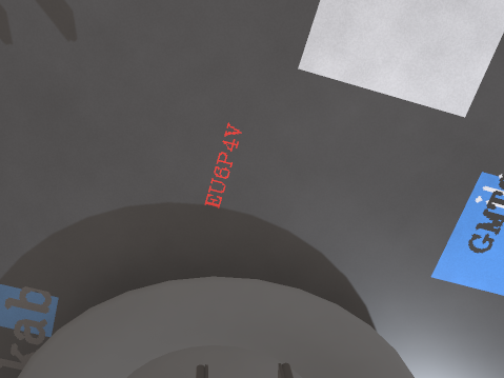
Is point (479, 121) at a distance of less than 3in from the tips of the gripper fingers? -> No
